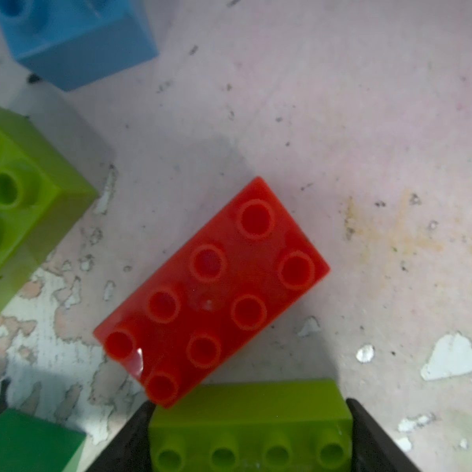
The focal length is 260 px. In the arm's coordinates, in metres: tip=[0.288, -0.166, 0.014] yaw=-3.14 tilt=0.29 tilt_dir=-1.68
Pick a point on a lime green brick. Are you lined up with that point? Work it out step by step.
Lime green brick: at (249, 433)
Spot straight below the gripper: (251, 402)
Error right in the image ≈ 0.000 m
Error up in the image ≈ 0.004 m
Image right, in the arm's axes = (cos(yaw), sin(yaw)) = (cos(-3.14), sin(-3.14)) = (-1.000, -0.002)
Image up, in the arm's axes = (-sin(yaw), cos(yaw)) = (0.002, -1.000)
Move = error right × image right + error up × image up = 0.000 × (-1.000, -0.002) + 0.004 × (0.002, -1.000) = (0.000, -0.004) m
Target = tip + move = (0.288, -0.166) + (0.000, -0.004) = (0.288, -0.170) m
Length of the move = √(0.000² + (-0.004)²) = 0.004 m
Lined up (within 0.02 m)? 0.004 < 0.02, so yes
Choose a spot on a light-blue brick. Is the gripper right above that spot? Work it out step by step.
Light-blue brick: at (76, 36)
Spot straight below the gripper: (251, 402)
Error right in the image ≈ -0.041 m
Error up in the image ≈ 0.102 m
Image right, in the arm's axes = (cos(yaw), sin(yaw)) = (cos(-3.14), sin(-3.14)) = (-1.000, -0.002)
Image up, in the arm's axes = (-sin(yaw), cos(yaw)) = (0.002, -1.000)
Move = error right × image right + error up × image up = -0.041 × (-1.000, -0.002) + 0.102 × (0.002, -1.000) = (0.041, -0.102) m
Target = tip + move = (0.288, -0.166) + (0.041, -0.102) = (0.329, -0.268) m
Length of the move = √(0.041² + (-0.102)²) = 0.110 m
Lined up (within 0.02 m)? 0.110 ≥ 0.02, so no
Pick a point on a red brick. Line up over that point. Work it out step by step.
Red brick: at (212, 294)
Spot straight below the gripper: (251, 402)
Error right in the image ≈ -0.010 m
Error up in the image ≈ 0.044 m
Image right, in the arm's axes = (cos(yaw), sin(yaw)) = (cos(-3.14), sin(-3.14)) = (-1.000, -0.002)
Image up, in the arm's axes = (-sin(yaw), cos(yaw)) = (0.002, -1.000)
Move = error right × image right + error up × image up = -0.010 × (-1.000, -0.002) + 0.044 × (0.002, -1.000) = (0.010, -0.044) m
Target = tip + move = (0.288, -0.166) + (0.010, -0.044) = (0.298, -0.210) m
Length of the move = √(0.010² + (-0.044)²) = 0.045 m
Lined up before moving (within 0.02 m)? 0.045 ≥ 0.02, so no
